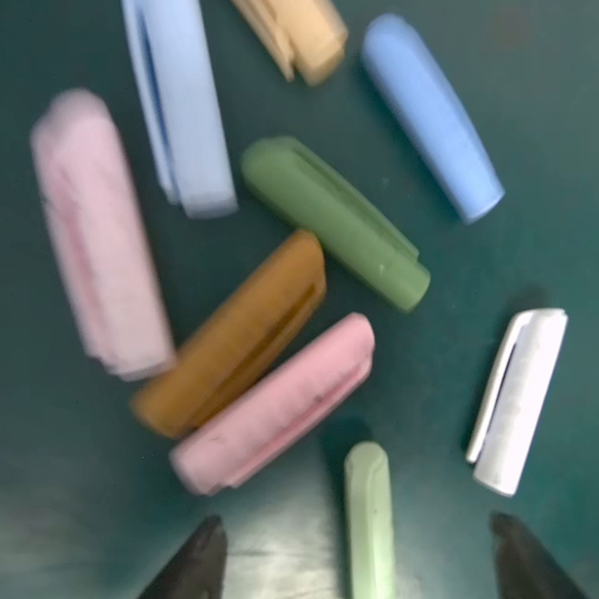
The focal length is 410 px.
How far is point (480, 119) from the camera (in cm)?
13.7
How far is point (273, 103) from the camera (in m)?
0.115
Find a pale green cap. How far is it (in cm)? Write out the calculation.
Position in the image: (372, 560)
Opposite edges: (348, 559), (395, 557)
Size in the image = √((395 − 348)² + (559 − 557)²) = 47 px
Real size ≈ 1.3 cm
Depth = focal length × real size / size in the image = 410 × 1.3 / 47 = 11.3 cm
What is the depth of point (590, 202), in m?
0.153
